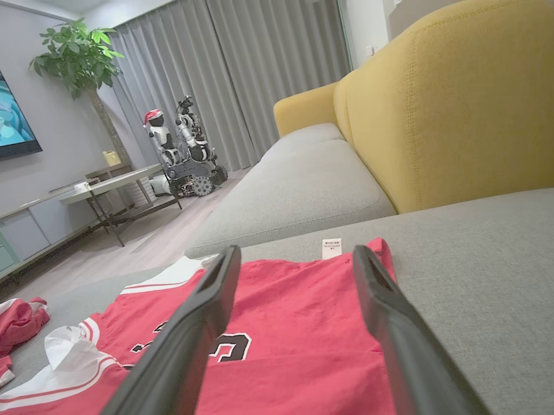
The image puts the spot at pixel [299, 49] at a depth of 3.43 meters.
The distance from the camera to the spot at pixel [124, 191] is 3.39 meters.
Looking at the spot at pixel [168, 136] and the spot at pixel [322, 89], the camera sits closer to the spot at pixel [322, 89].
